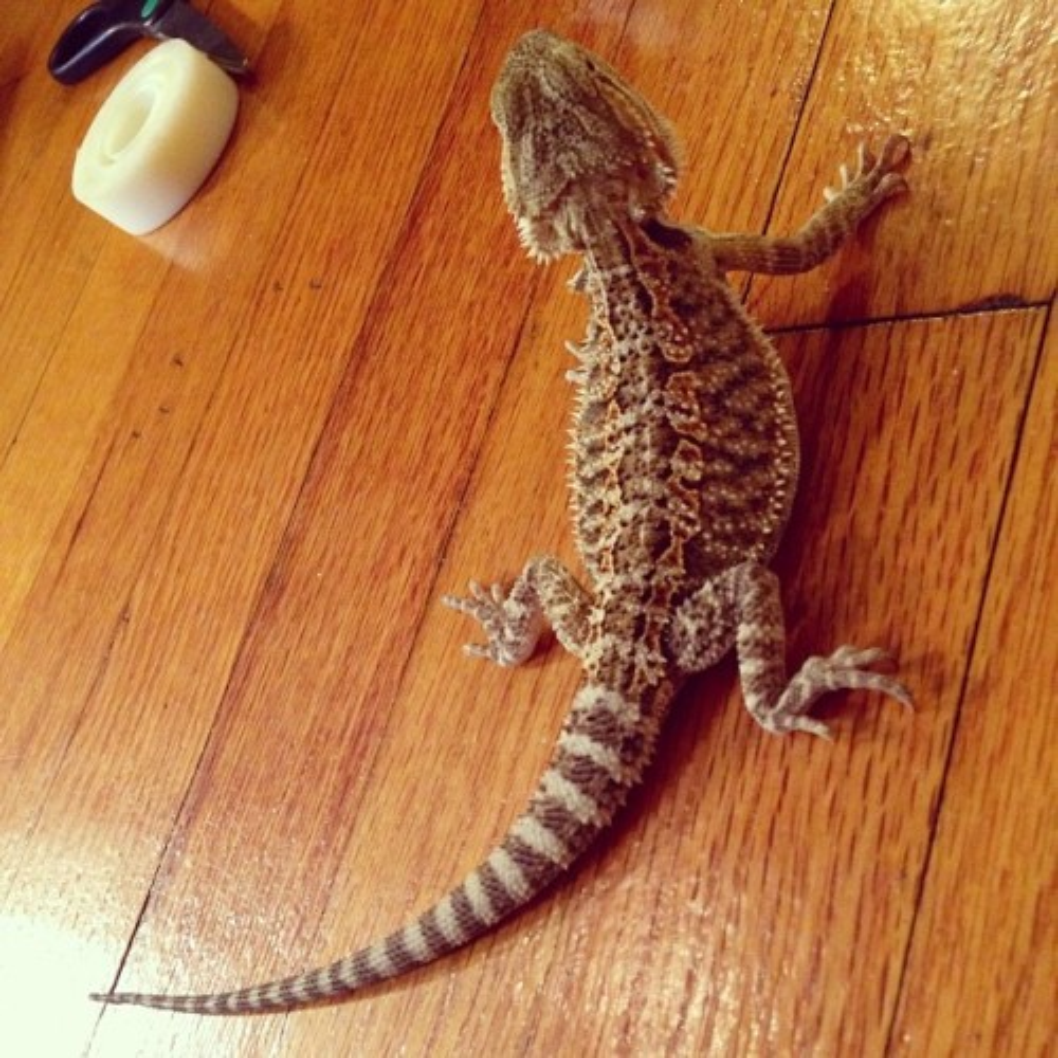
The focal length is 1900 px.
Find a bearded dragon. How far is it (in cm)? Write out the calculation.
Location: (627, 487)
Edge pixels: (491, 927), (669, 132)
Apparent span = sqrt((669 - 491)^2 + (927 - 132)^2) = 815 px
Physical span: about 25.0 cm
Distance = focal length * physical span / apparent span = 1900 * 25.0 / 815 = 58.3 cm
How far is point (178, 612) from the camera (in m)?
0.716
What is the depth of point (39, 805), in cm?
71.8
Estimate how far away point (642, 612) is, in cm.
56.9
